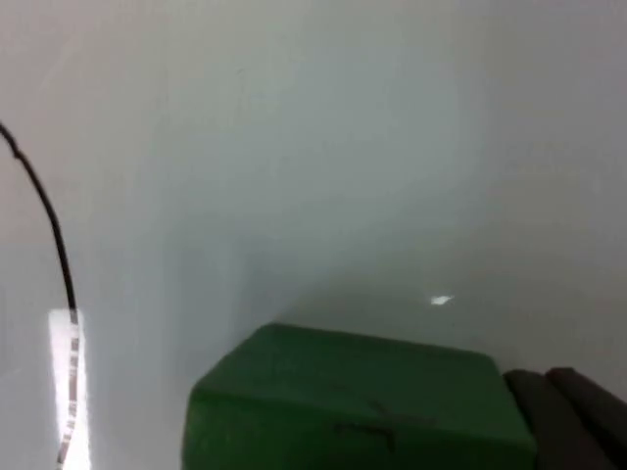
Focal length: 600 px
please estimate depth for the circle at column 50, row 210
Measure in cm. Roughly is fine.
15 centimetres.
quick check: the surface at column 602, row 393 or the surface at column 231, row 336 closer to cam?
The surface at column 602, row 393.
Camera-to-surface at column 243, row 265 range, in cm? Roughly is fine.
14 centimetres.
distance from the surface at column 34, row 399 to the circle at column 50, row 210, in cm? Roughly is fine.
5 centimetres.
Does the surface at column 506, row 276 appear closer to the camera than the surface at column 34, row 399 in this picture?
Yes.
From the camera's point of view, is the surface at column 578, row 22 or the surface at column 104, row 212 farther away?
The surface at column 104, row 212.
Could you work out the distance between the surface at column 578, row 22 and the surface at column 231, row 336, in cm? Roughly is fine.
10 centimetres.
